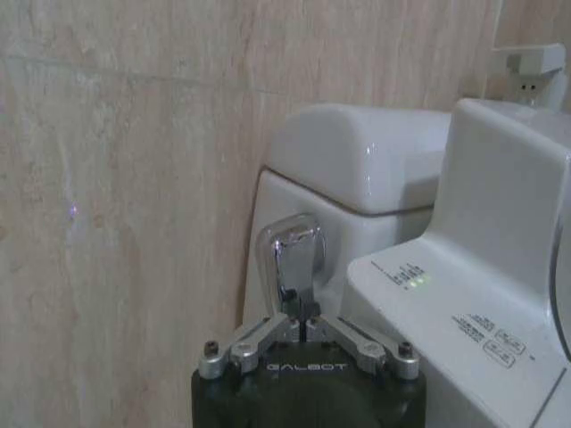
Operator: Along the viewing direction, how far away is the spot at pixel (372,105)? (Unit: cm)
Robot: I'd say 46.9 cm.
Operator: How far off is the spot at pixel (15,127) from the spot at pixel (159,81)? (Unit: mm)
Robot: Estimated: 108 mm.
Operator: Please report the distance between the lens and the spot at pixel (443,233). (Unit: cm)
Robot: Roughly 21.5 cm.
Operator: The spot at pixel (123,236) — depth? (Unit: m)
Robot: 0.270 m, roughly.
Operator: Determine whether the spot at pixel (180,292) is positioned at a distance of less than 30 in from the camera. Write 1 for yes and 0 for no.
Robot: 1
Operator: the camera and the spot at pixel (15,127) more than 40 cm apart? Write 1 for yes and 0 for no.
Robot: 0
